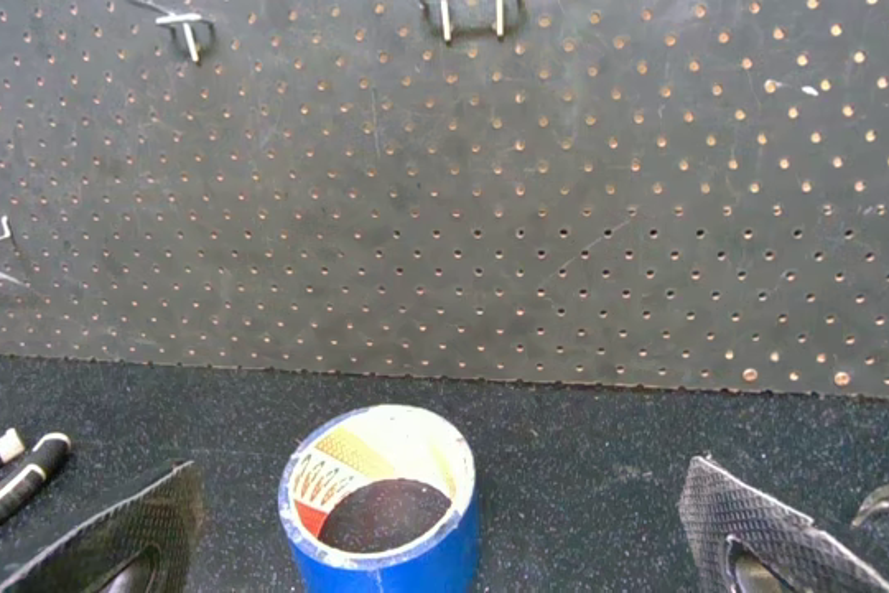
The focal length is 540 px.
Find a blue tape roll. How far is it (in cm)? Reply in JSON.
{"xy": [377, 438], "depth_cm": 27.2}
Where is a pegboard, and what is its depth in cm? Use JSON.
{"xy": [631, 196], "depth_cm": 31.2}
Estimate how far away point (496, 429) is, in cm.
32.9
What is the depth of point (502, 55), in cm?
29.7
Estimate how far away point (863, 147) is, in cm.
28.3
